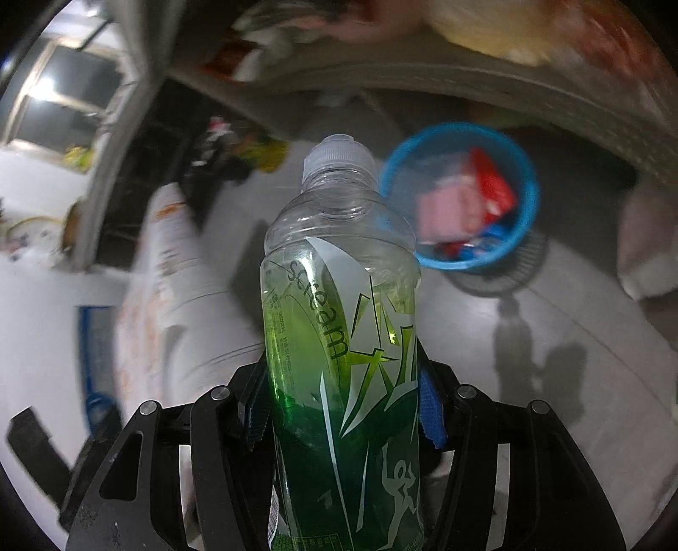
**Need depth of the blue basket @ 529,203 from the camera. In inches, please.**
10.5 inches

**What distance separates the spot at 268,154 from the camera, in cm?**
95.6 centimeters

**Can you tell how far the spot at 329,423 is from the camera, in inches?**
2.8 inches

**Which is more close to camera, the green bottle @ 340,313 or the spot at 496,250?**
the green bottle @ 340,313

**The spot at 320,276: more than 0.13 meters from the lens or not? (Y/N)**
N

